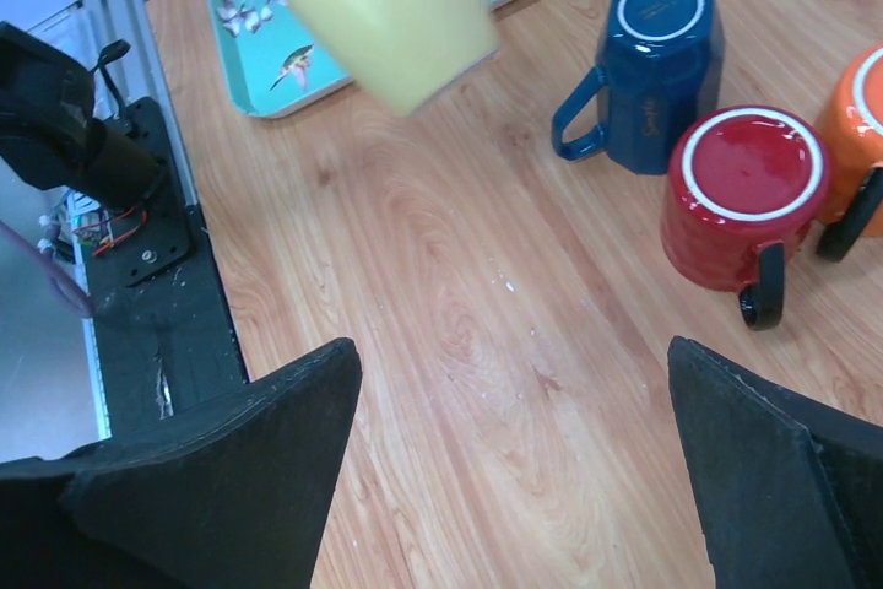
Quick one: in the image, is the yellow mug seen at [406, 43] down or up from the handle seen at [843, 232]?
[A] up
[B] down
A
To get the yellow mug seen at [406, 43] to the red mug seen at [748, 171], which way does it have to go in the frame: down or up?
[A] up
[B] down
B
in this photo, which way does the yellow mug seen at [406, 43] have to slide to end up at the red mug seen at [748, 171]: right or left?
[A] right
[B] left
A
